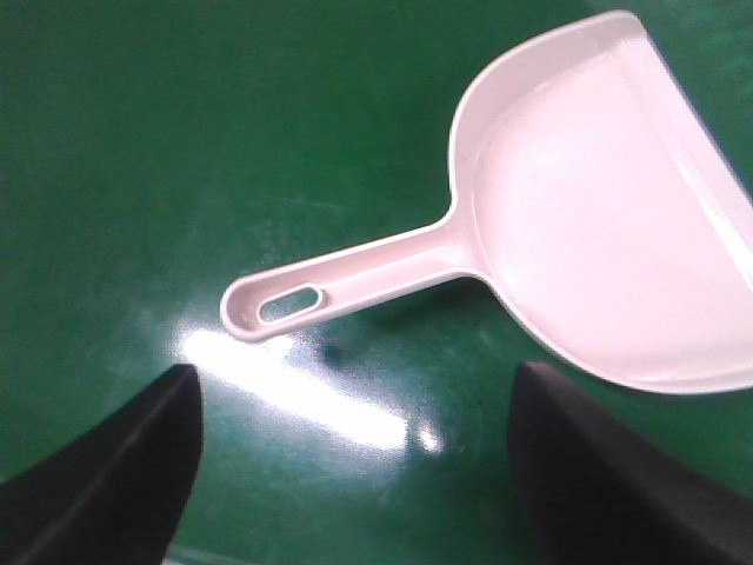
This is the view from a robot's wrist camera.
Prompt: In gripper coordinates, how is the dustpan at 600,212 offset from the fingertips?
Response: right: 5.8 in, down: 1.3 in and forward: 9.1 in

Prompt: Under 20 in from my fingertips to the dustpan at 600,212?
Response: yep

